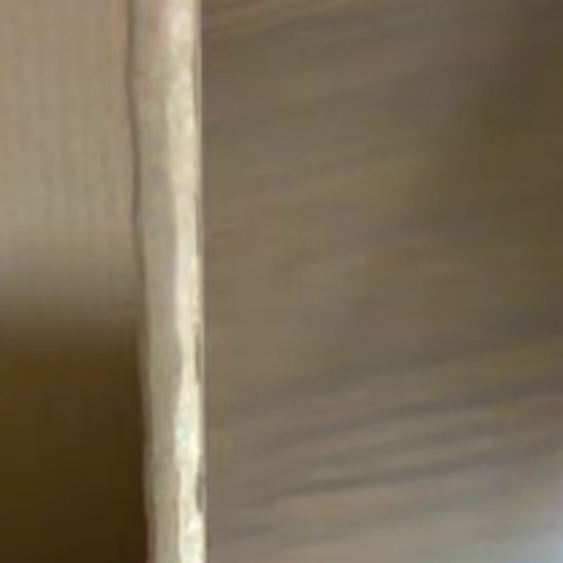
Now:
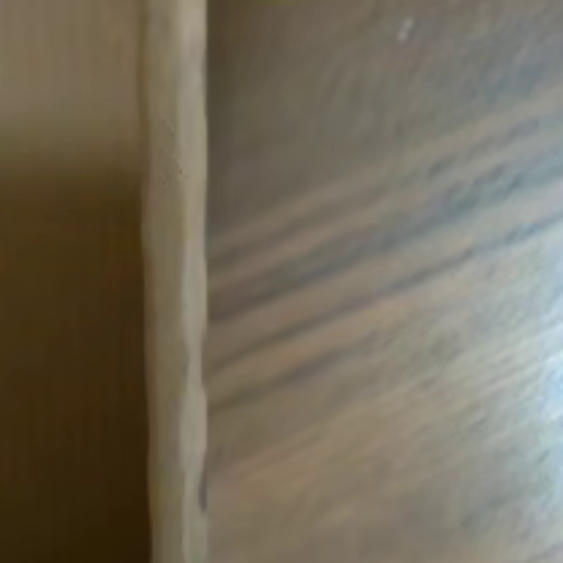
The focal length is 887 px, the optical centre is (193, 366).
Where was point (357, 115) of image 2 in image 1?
out of view
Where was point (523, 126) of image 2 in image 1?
out of view
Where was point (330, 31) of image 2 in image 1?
out of view
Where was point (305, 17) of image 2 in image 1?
out of view
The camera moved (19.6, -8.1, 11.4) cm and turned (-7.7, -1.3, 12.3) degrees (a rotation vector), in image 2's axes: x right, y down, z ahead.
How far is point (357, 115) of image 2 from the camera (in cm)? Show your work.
Same point in image 1: out of view, so can't triangulate
Estimated depth ≈ 18.0 cm
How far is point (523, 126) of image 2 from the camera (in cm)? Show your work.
Same point in image 1: out of view, so can't triangulate
Estimated depth ≈ 18.3 cm
